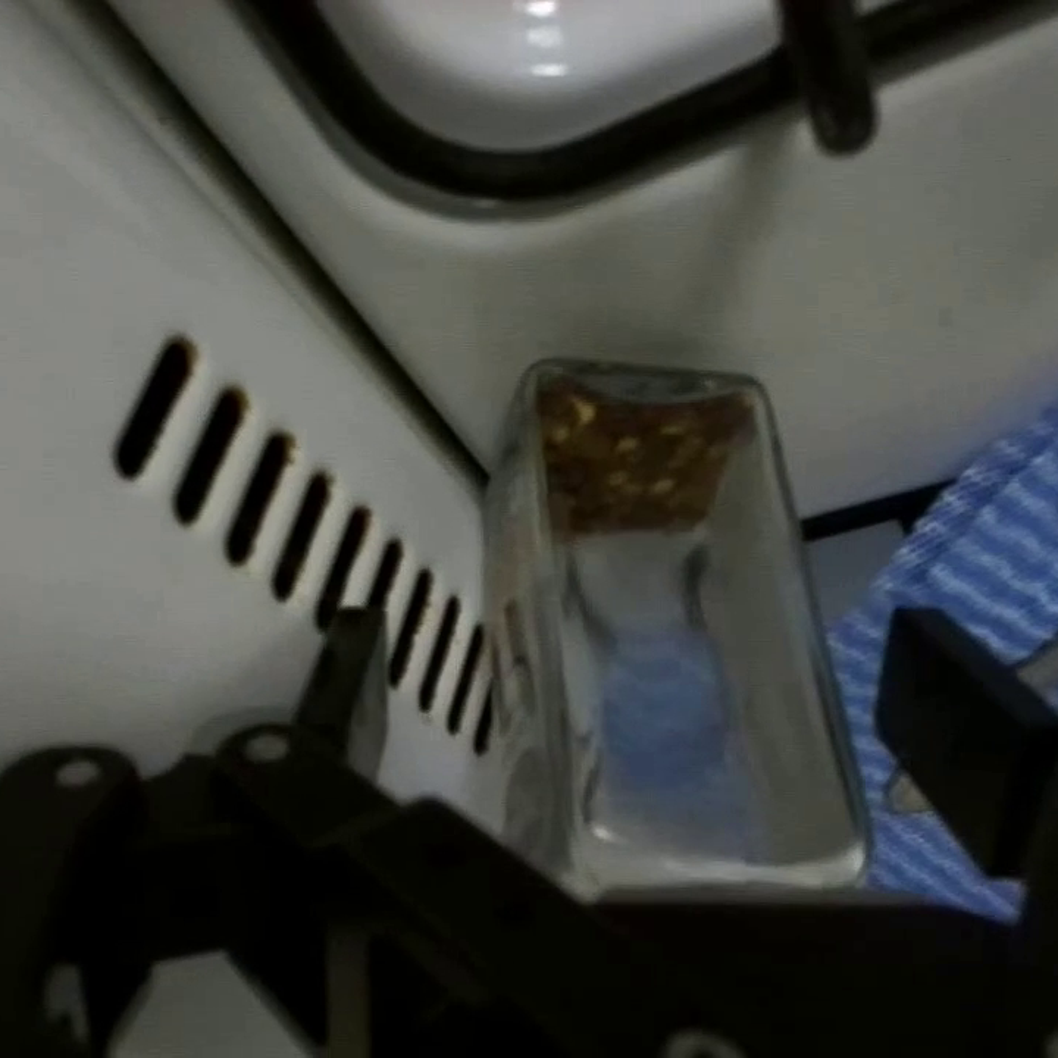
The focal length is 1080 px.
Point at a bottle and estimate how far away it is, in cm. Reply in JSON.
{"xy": [676, 634], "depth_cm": 15.4}
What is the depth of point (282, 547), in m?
0.150
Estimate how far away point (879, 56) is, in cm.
13.2
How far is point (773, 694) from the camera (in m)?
0.149
